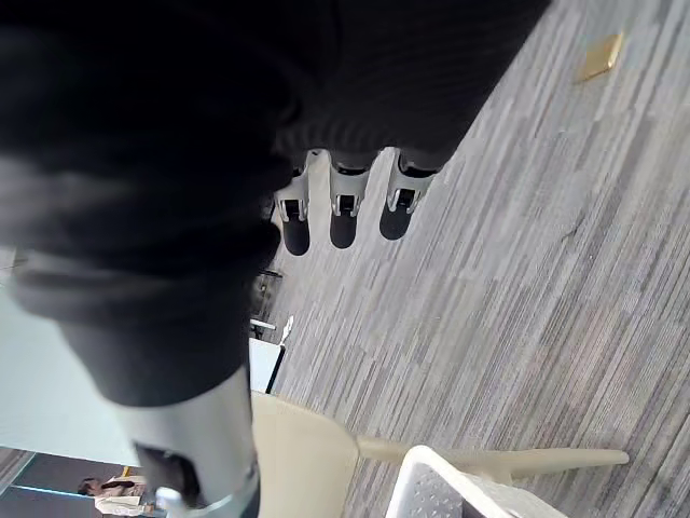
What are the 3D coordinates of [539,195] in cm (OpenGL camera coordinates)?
(59.7, 22.4, -94.4)

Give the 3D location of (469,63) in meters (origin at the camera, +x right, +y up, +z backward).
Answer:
(0.026, 0.040, -0.062)

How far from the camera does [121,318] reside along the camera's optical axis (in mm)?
54

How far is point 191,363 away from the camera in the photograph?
6.5 centimetres

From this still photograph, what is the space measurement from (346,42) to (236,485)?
0.112 meters

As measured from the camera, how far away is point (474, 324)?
104.4 centimetres

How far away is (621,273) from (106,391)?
0.902m

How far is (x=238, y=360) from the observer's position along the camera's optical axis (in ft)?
0.251

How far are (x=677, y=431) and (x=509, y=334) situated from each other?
15.86 inches

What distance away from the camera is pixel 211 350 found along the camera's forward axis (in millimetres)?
67

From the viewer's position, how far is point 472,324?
1055 mm

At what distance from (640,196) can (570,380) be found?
0.425 meters

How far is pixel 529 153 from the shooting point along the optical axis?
1.025m

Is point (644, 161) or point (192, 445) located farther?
point (644, 161)

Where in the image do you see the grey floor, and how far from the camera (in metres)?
[519, 269], 0.940 metres

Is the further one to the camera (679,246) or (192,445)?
(679,246)

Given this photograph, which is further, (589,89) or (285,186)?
(589,89)

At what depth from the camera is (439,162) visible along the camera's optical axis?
10.9cm
